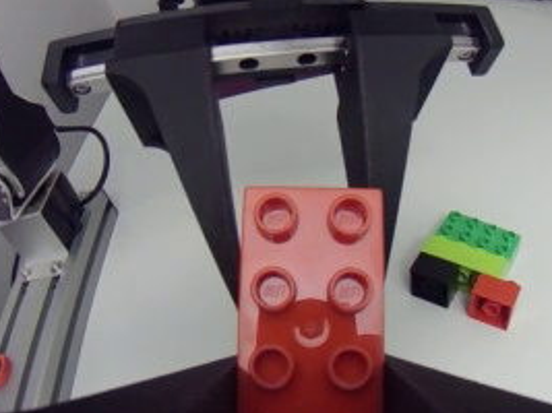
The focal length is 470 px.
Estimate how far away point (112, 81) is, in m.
0.124
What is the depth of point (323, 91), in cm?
58.7
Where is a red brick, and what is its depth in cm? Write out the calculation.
Pixel: (309, 288)
Edges: (238, 329), (383, 329)
Apparent span = 383 - 238 = 145 px
Physical span ≈ 3.0 cm
Distance = focal length * physical span / apparent span = 470 * 3.0 / 145 = 9.7 cm
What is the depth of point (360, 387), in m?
0.090
